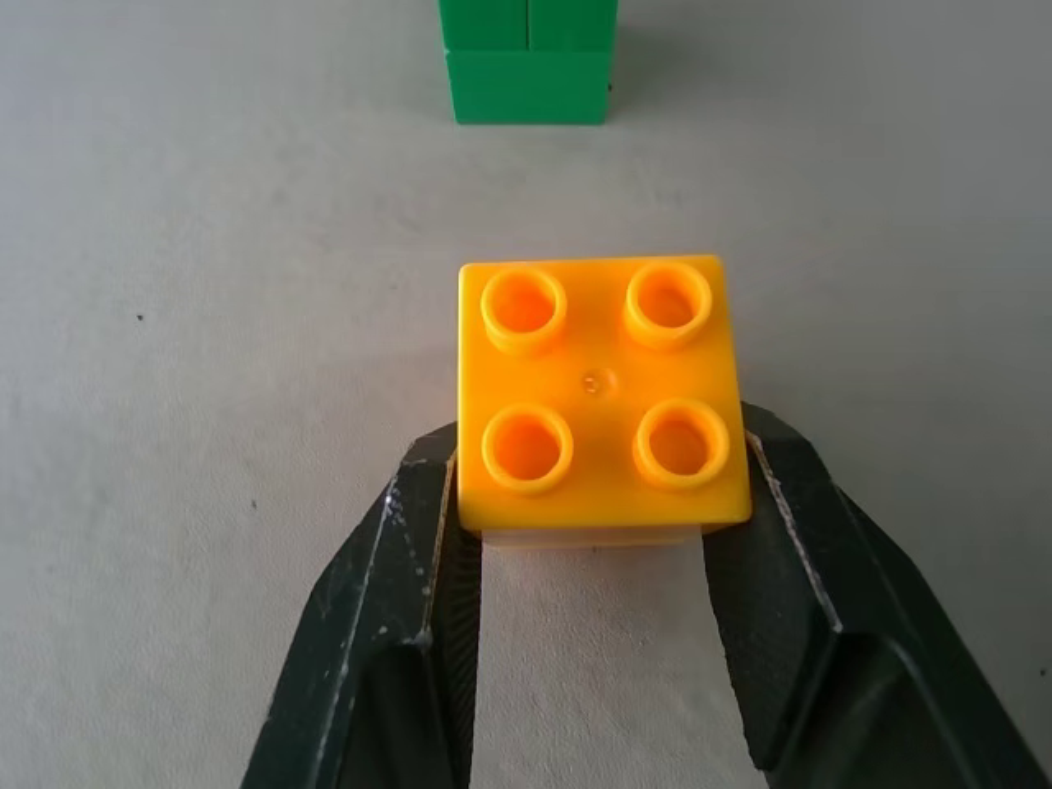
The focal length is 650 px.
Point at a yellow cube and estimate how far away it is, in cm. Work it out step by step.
Position in the image: (600, 434)
Endpoints: (595, 261), (605, 543)
Apparent size = √((605 − 595)² + (543 − 261)²) = 282 px
Real size ≈ 3.5 cm
Depth = focal length × real size ÷ apparent size = 650 × 3.5 ÷ 282 = 8.1 cm
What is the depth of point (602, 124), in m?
0.138
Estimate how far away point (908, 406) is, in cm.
10.7
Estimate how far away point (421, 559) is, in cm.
6.5
